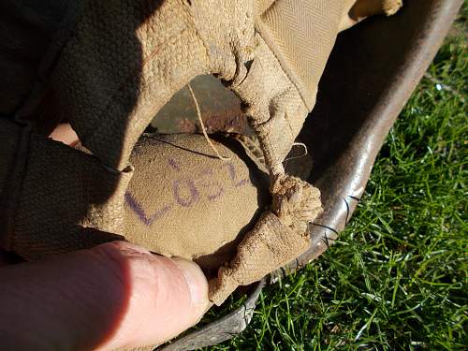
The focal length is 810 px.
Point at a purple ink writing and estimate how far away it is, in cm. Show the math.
Location: (141, 211)
Opposite edges: (125, 200), (159, 217)
Span in the image = sqrt((159 - 125)^2 + (217 - 200)^2) = 38 px
Actual span: about 1.2 cm
Depth = focal length * actual span / span in the image = 810 * 1.2 / 38 = 25.6 cm
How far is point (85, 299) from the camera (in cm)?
22.4
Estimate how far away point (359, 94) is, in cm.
33.8
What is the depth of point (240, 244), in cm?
27.0
